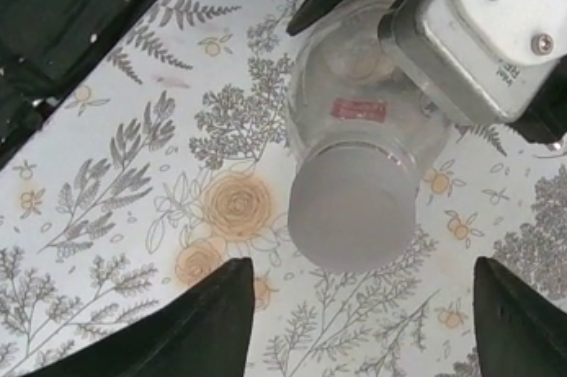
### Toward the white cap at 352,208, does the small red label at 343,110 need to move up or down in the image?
down

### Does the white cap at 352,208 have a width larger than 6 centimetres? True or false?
false

